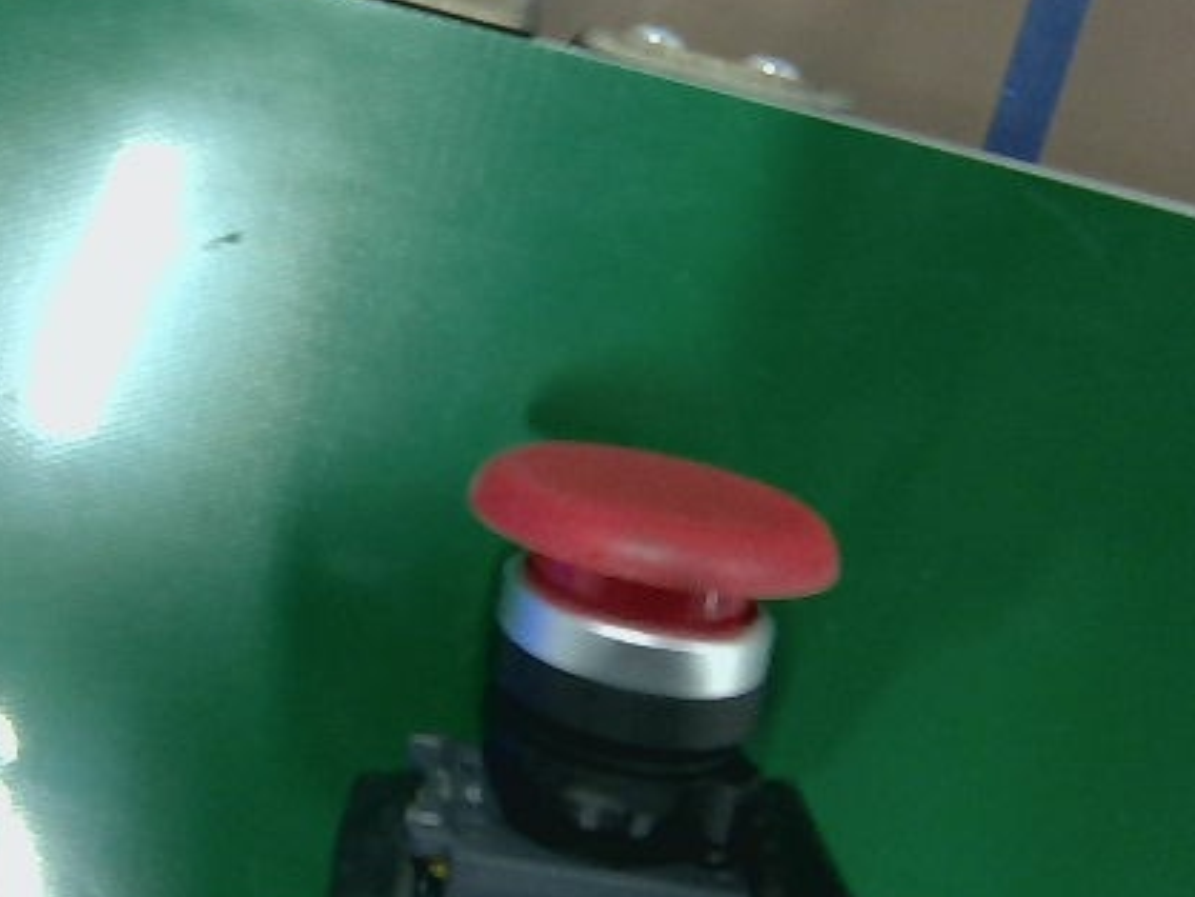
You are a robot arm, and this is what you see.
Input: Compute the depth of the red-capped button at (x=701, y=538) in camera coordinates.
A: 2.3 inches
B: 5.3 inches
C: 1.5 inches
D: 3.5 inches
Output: B
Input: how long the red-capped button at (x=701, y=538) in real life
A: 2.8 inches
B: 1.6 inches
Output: B
